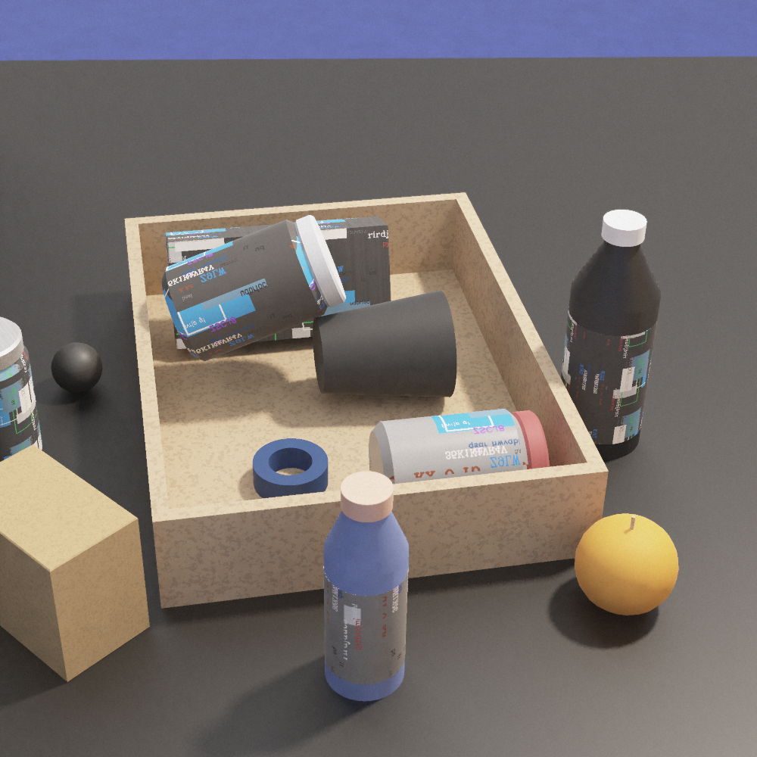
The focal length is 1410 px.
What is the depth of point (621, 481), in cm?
104.7
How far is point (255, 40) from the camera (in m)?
3.423
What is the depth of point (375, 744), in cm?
84.2
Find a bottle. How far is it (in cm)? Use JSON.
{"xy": [366, 591], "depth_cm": 81.6}
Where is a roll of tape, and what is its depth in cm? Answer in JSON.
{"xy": [287, 459], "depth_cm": 104.5}
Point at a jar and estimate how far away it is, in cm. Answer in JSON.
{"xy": [252, 288], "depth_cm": 104.9}
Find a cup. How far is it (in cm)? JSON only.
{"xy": [388, 349], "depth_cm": 106.9}
